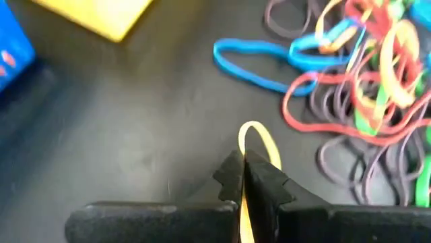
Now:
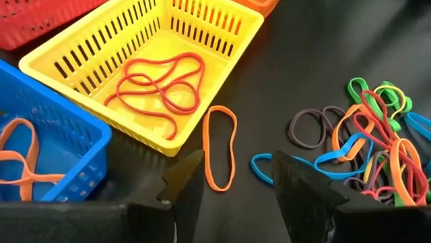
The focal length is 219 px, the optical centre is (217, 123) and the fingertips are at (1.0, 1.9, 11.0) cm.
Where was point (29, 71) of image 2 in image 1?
out of view
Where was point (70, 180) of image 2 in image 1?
out of view
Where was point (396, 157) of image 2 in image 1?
[389, 49]
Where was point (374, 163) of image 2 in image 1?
[360, 54]
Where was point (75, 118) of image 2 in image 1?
out of view
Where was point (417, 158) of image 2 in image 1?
[415, 46]
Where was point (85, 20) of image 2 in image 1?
out of view
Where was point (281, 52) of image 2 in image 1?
out of view
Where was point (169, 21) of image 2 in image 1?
out of view
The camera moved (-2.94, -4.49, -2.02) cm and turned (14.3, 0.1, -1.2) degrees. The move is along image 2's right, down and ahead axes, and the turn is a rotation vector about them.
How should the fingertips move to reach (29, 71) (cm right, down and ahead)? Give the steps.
Same point in image 1: out of view, so can't triangulate
Depth ≈ 13.0 cm
Right of the camera ≈ -11.3 cm
Down from the camera ≈ -3.2 cm
From the fingertips = (right, down, depth) - fingertips = (-11.3, -3.2, 13.0) - (1.0, 1.9, 11.0) = (-12.3, -5.1, 2.0) cm
Between the fingers? no
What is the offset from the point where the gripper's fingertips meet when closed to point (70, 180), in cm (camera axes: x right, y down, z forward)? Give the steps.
Same point in image 1: out of view, so can't triangulate
Depth ≈ 10.9 cm
Right of the camera = (x - centre x) · depth / focal length = (70 - 217) · 10.9 / 219 = -7.3 cm
Down from the camera = (y - centre y) · depth / focal length = (180 - 123) · 10.9 / 219 = 2.8 cm
From the fingertips = (right, down, depth) - fingertips = (-7.3, 2.8, 10.9) - (1.0, 1.9, 11.0) = (-8.3, 0.9, -0.1) cm
Between the fingers? no
